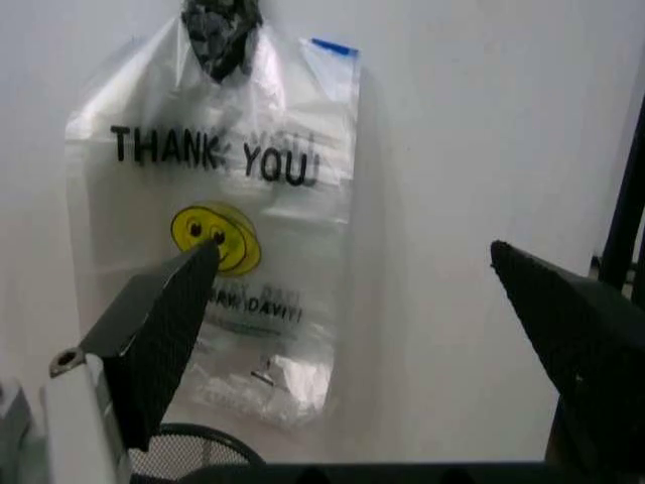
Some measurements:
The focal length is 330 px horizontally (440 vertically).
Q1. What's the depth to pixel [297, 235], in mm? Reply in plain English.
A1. Roughly 384 millimetres from the viewpoint.

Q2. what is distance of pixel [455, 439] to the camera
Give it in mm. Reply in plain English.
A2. I'd say 477 millimetres.

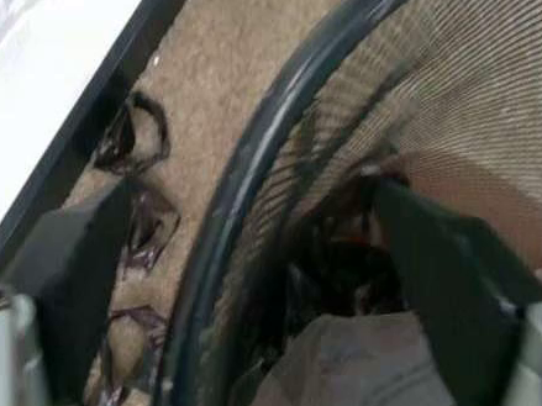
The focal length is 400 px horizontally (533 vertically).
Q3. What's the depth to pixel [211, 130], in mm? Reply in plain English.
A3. Roughly 351 millimetres from the viewpoint.

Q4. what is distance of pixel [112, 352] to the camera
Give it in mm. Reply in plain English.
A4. I'd say 311 millimetres.

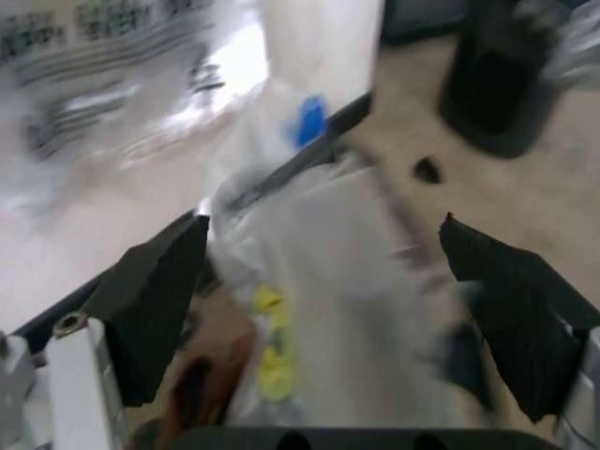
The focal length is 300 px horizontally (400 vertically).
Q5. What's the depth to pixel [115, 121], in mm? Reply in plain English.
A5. Roughly 344 millimetres from the viewpoint.

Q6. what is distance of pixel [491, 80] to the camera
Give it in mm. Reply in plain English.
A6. I'd say 609 millimetres.

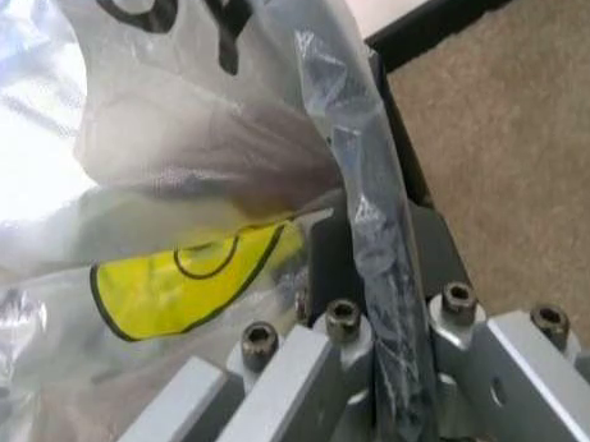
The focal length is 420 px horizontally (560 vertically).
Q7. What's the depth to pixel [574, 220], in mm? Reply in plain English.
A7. Roughly 344 millimetres from the viewpoint.

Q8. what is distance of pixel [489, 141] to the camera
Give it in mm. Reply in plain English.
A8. I'd say 408 millimetres.

